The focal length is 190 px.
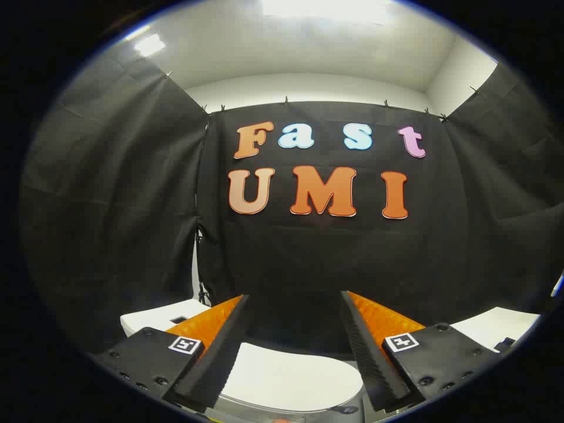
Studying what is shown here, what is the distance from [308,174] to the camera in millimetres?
1115

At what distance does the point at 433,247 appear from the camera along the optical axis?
0.86 metres

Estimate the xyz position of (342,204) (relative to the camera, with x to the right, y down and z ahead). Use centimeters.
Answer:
(33.5, -4.5, 103.9)

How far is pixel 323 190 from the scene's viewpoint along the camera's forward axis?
1077 mm

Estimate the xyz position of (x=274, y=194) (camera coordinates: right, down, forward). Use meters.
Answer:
(-0.049, -0.120, 1.158)

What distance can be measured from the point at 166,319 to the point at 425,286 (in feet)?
4.22

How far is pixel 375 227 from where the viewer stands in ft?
3.21

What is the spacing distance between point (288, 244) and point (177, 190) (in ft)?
2.75

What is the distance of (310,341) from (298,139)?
1.53 meters

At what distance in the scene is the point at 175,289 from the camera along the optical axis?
1081mm

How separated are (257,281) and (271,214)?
0.49m

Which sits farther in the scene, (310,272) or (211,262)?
(211,262)

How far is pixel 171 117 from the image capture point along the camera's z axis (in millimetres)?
1053

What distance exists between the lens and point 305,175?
3.673 feet

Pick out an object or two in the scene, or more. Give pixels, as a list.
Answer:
- closed toilet lid [291,379]

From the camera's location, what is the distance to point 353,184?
41.12 inches

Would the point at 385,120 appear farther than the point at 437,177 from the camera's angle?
Yes

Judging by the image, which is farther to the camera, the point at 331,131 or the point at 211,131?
the point at 211,131
